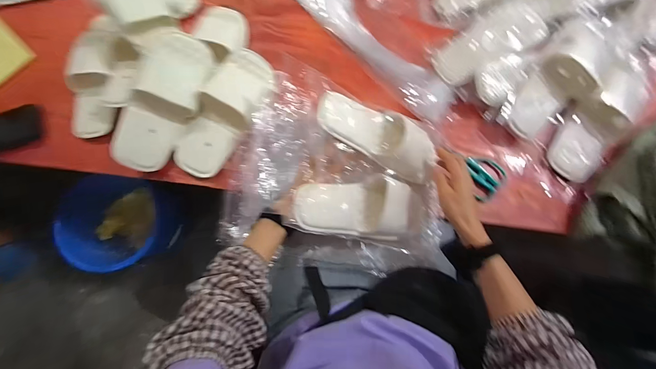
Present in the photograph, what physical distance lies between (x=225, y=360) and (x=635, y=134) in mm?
813

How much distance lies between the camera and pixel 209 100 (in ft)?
1.790

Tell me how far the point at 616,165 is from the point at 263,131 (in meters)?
0.675

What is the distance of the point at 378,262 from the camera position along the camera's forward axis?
52.4cm

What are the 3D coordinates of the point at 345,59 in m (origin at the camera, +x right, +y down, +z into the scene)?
(0.039, -0.279, 0.627)

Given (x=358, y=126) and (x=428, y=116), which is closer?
(x=358, y=126)

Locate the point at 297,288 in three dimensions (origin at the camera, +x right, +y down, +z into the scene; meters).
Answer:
(-0.054, 0.184, 0.498)

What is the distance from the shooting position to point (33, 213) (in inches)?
40.70

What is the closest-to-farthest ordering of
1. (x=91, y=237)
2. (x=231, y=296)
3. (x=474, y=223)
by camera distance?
(x=231, y=296) < (x=474, y=223) < (x=91, y=237)

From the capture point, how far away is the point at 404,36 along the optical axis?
617 mm

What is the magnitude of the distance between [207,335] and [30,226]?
3.927 ft

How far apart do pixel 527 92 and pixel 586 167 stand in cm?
19.3

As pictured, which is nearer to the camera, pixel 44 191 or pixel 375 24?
pixel 375 24

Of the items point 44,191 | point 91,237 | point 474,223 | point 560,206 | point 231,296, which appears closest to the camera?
point 231,296

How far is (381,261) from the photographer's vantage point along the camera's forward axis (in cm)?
52.4

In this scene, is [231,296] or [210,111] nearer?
[231,296]

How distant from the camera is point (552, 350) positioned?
328 mm

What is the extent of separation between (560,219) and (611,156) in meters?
0.168

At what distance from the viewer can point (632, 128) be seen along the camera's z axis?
547mm

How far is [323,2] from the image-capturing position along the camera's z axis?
0.619m

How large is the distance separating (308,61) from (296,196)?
0.328m

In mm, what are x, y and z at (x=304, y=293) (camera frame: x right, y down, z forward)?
(-41, 190, 491)

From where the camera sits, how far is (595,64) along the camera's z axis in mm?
548
